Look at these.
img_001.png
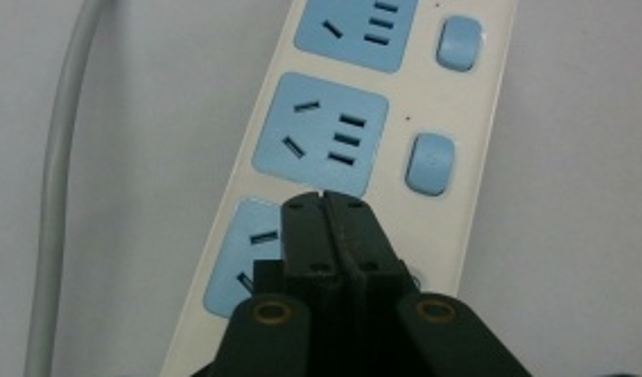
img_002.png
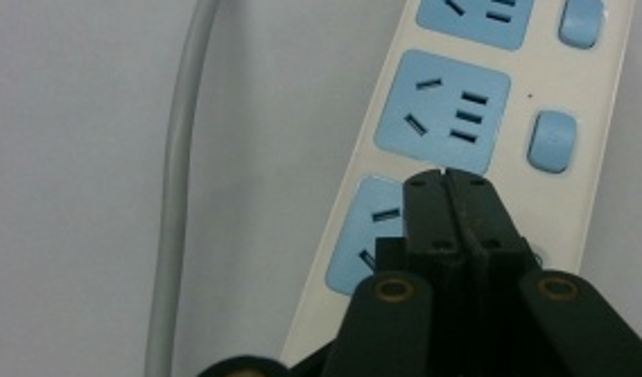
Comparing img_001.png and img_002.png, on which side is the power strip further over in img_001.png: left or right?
Left
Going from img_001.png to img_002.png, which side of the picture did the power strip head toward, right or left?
Right
